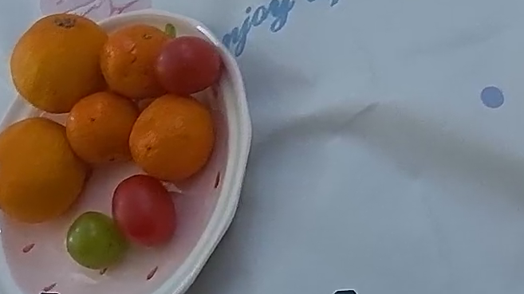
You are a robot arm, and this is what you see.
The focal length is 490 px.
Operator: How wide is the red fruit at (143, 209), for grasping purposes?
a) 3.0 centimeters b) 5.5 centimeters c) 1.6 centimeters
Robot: a) 3.0 centimeters
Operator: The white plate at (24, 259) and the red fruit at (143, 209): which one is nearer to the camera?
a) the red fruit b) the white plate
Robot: a) the red fruit
